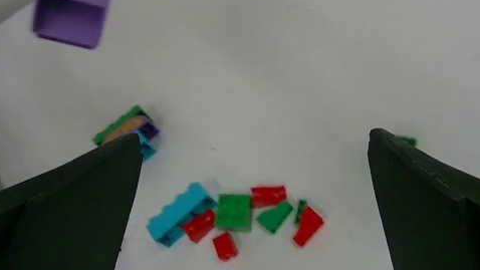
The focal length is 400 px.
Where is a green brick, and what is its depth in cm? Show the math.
Pixel: (233, 210)
Opposite edges: (233, 194), (233, 231)
Span in the image = 231 - 194 = 37 px
Physical span: about 3.4 cm
Distance = focal length * physical span / span in the image = 400 * 3.4 / 37 = 36.8 cm
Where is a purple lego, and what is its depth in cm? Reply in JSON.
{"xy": [72, 2], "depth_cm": 19.8}
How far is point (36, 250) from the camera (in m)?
0.082
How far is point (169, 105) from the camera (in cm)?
48.2
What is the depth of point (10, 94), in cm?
55.6
